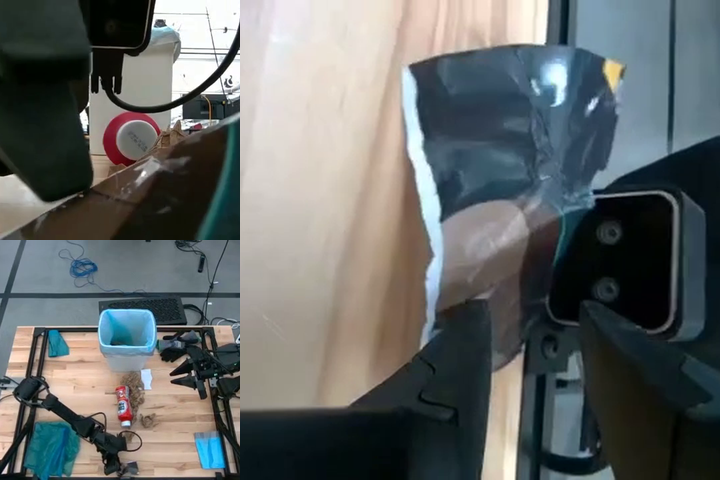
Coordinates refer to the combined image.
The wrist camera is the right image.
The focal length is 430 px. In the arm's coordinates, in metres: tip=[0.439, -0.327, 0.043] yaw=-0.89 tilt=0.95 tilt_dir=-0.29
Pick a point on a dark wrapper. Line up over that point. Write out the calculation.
Dark wrapper: at (504, 200)
Spot straight below the gripper: (433, 315)
Offset right in the picture ≈ 0.002 m
Offset up in the picture ≈ 0.033 m
Picture right, in the arm's axes = (cos(yaw), sin(yaw)) = (cos(-0.89), sin(-0.89)) = (0.629, -0.777)
Picture up, in the arm's axes = (-sin(yaw), cos(yaw)) = (0.777, 0.629)
Move = offset right · picture right + offset up · picture up = 0.002 · (0.629, -0.777) + 0.033 · (0.777, 0.629) = (0.027, 0.019) m
New position = tip + move = (0.439, -0.327) + (0.027, 0.019) = (0.466, -0.308) m
Distance to move = √(0.027² + 0.019²) = 0.033 m
Lined up to begin with (within 0.02 m)? 0.033 ≥ 0.02, so no
